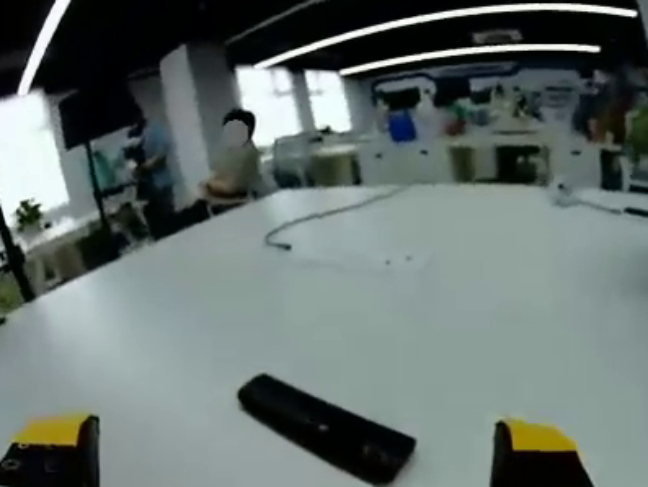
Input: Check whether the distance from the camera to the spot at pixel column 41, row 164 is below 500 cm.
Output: Yep
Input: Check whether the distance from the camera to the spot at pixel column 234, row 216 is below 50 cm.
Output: Nope
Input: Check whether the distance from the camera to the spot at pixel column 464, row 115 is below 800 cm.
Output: Yep
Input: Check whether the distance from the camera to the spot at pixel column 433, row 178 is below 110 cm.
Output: Nope
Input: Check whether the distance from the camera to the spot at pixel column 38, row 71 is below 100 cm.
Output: Nope
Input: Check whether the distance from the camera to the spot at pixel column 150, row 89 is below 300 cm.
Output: Nope
